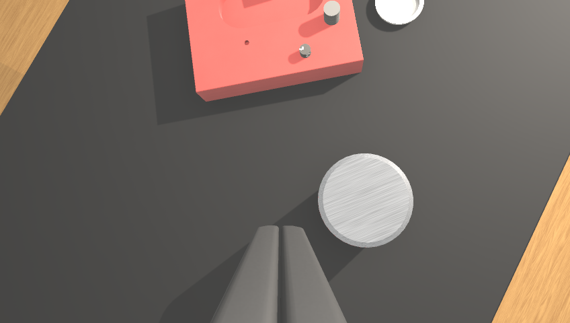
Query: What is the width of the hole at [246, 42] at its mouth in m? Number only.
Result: 0.006
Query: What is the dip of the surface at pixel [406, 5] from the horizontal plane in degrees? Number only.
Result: 0
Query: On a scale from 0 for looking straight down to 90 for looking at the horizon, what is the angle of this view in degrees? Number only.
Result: 11
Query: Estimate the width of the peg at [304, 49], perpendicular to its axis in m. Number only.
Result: 0.012
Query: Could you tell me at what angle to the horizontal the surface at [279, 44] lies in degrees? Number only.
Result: 0
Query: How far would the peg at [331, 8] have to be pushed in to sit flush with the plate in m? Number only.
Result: 0.019
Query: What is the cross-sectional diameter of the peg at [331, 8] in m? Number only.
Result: 0.017
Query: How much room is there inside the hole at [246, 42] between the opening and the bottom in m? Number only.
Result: 0.004
